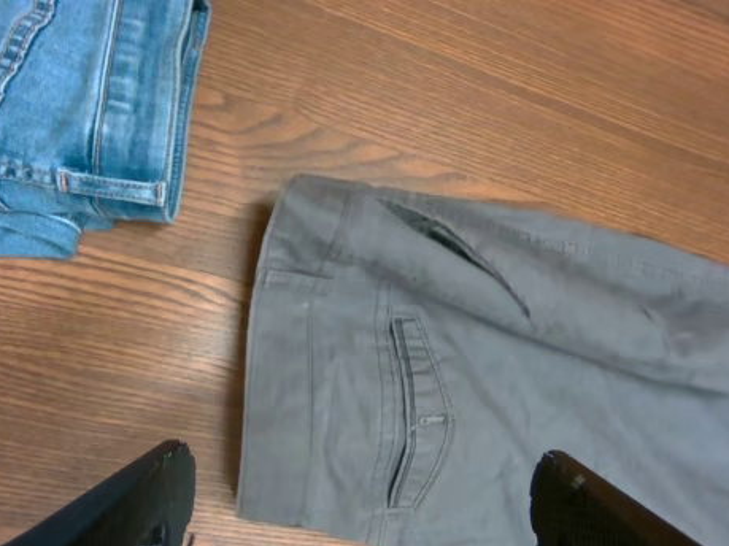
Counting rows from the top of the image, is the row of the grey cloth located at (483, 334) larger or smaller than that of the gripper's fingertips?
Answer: smaller
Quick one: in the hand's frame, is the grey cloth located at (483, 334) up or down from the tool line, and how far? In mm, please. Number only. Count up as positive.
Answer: -122
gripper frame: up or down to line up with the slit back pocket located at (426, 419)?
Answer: down
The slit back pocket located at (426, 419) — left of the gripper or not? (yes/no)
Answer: no
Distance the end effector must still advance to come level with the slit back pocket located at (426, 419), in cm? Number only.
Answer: 19.9
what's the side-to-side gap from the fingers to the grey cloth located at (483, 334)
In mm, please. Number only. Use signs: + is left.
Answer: -84
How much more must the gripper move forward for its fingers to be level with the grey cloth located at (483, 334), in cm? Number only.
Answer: 24.8
